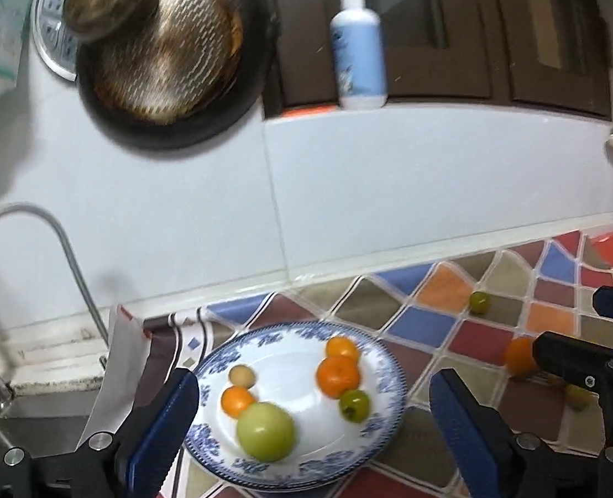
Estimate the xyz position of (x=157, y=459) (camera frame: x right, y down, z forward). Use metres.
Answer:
(-0.040, 0.054, 0.071)

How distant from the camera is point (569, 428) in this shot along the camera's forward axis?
19.7 cm

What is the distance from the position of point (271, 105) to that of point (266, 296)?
0.811 ft

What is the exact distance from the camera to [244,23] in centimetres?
28.3

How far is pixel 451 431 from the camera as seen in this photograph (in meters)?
0.084

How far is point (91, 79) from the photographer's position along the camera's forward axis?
275 mm

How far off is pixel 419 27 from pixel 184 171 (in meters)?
0.396

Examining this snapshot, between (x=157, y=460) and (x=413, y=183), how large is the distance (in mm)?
415

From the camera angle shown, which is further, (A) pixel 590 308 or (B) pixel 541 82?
(B) pixel 541 82

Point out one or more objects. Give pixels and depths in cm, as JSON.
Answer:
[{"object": "large green fruit", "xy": [265, 430], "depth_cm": 22.6}, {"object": "small green fruit", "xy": [479, 302], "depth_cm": 37.3}, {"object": "blue-and-white plate", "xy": [376, 365], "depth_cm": 31.6}, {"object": "yellow fruit", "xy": [578, 397], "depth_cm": 20.8}, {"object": "soap bottle", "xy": [358, 44], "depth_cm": 35.0}, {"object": "small tan fruit", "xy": [242, 376], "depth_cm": 31.4}]

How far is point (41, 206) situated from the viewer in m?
0.343

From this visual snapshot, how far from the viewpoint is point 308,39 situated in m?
0.395

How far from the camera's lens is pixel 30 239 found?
353 millimetres

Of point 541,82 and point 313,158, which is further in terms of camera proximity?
point 541,82

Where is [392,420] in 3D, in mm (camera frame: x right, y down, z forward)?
(71, 139, 246)

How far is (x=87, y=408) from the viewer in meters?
0.328

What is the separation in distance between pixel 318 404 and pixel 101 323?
9.71 inches

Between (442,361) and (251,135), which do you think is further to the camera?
(251,135)
